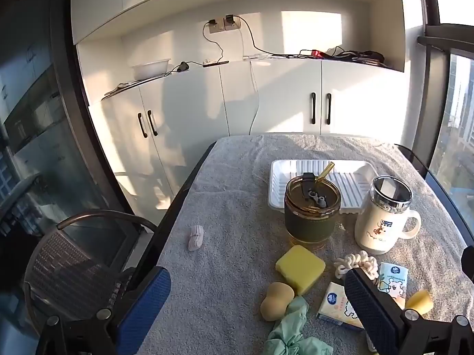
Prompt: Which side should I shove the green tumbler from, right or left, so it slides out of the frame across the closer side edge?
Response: left

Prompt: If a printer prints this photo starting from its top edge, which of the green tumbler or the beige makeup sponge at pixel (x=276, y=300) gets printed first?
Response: the green tumbler

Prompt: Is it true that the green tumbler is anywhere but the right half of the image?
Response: no

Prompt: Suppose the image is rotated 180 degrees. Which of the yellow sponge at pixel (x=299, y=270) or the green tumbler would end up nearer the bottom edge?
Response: the green tumbler

